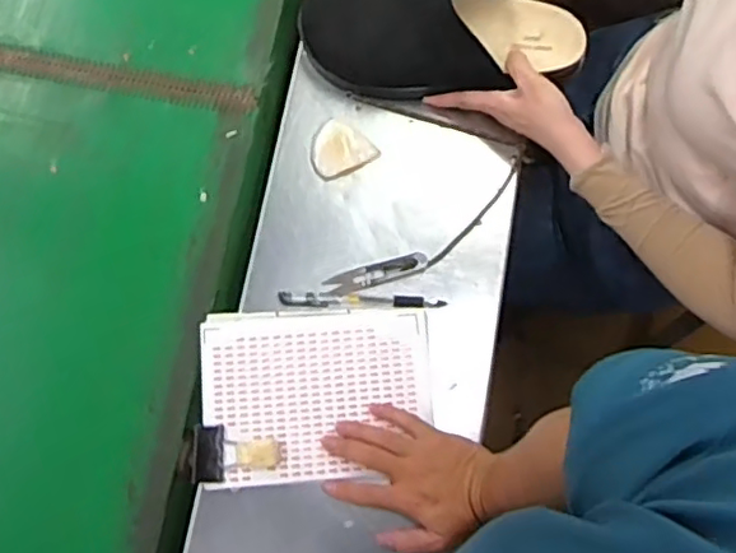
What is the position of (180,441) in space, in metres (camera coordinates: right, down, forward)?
(-0.177, 0.155, 0.683)

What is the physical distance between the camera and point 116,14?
0.782 meters

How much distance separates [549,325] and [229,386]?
854 millimetres

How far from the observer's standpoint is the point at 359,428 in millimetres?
656

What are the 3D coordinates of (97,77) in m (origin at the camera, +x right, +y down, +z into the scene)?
(-0.286, -0.210, 0.766)

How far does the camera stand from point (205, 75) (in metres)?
0.764

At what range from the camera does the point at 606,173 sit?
0.673m

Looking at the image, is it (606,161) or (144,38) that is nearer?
(606,161)

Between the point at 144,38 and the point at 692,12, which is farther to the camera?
the point at 144,38

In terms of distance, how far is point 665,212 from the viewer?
0.662 metres

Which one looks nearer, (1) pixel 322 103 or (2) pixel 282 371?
(2) pixel 282 371

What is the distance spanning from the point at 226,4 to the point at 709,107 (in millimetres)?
498

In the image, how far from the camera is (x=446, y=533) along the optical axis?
624mm

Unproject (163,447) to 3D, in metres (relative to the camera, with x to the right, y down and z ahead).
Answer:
(-0.193, 0.161, 0.684)

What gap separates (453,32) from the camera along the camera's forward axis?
686 millimetres

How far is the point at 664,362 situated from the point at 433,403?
13.87 inches

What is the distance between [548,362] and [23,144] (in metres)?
1.001

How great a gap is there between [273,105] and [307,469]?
1.208 feet

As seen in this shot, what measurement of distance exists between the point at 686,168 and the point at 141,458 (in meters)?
0.592

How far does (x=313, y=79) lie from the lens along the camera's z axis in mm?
758

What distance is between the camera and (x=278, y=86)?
0.758 meters
